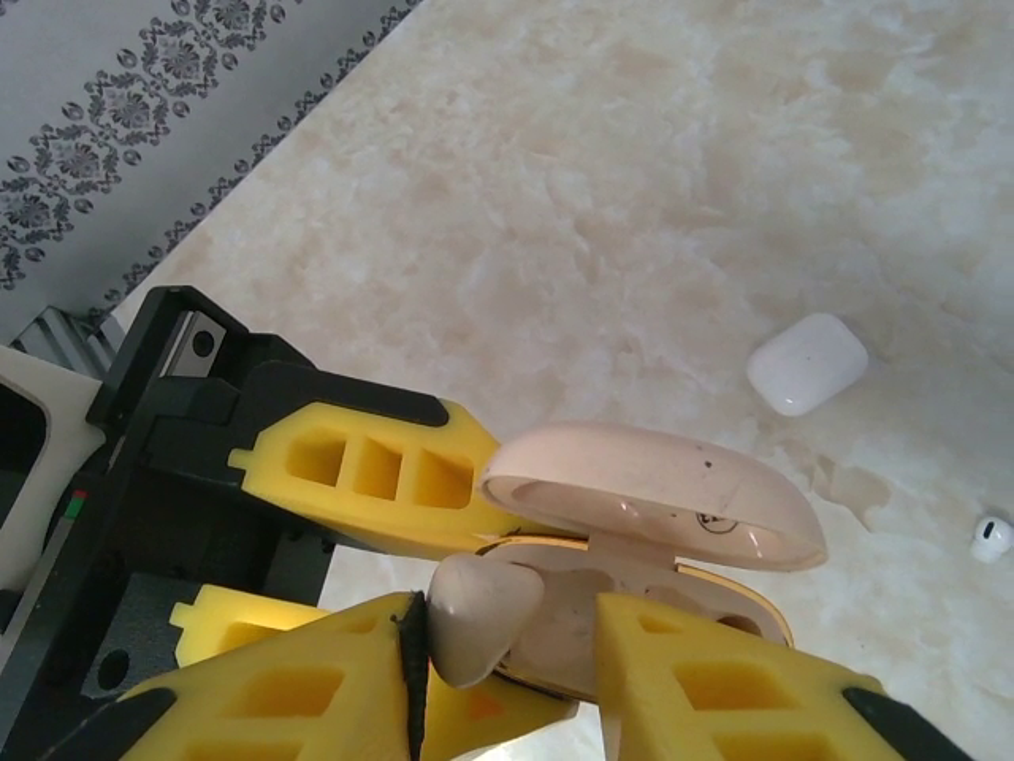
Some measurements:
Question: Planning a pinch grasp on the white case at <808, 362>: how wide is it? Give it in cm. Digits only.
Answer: 5.9

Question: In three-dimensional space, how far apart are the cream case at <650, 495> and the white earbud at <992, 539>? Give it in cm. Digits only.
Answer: 30.4

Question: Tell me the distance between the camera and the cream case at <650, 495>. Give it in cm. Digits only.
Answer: 8.7

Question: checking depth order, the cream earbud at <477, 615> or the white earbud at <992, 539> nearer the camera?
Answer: cream earbud

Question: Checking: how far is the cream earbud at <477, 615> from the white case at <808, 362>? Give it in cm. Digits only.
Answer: 30.9

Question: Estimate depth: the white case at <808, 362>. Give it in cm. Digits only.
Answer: 34.0

